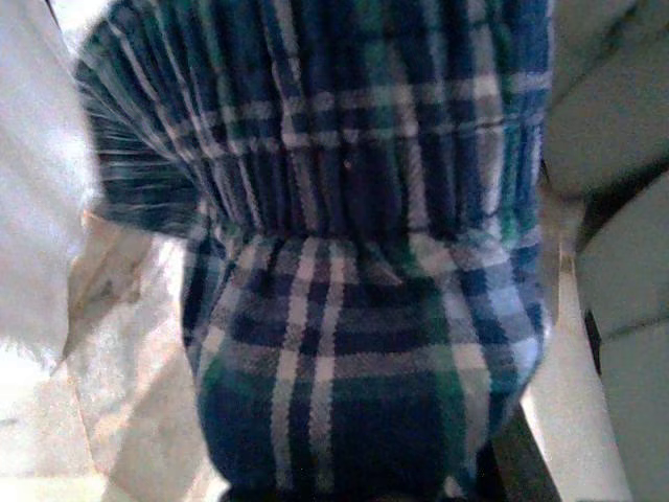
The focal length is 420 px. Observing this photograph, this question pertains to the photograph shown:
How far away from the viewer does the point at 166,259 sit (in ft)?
2.38

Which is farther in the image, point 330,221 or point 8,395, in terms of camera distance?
point 8,395

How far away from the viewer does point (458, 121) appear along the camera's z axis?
0.207 ft

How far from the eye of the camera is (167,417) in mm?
649

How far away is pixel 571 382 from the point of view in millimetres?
709

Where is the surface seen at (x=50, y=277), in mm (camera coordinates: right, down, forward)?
(-465, 51, 689)

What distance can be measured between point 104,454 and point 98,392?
0.09 meters

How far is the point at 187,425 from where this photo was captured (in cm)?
65.0

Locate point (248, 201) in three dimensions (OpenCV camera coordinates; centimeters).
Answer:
(-1.5, -0.8, 7.2)

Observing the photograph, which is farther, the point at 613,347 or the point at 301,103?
the point at 613,347

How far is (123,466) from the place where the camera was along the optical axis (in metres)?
0.62

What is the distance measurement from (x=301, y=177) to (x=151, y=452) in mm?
703

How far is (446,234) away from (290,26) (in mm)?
40

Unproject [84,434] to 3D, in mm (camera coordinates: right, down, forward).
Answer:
(-373, 280, 626)

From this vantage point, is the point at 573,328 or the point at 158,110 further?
the point at 573,328

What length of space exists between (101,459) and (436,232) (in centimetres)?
73.2

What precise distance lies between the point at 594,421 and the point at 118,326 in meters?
0.77

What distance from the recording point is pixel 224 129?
7.0 centimetres

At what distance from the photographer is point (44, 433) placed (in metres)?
0.62

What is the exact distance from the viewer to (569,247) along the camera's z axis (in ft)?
2.56
